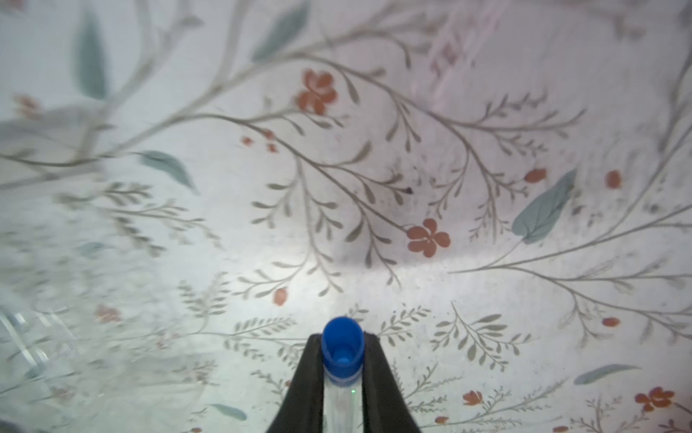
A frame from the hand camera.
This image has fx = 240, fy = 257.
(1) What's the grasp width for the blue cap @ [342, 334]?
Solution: Best guess: 14 millimetres.
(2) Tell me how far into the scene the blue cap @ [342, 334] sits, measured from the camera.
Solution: Somewhere near 79 millimetres.
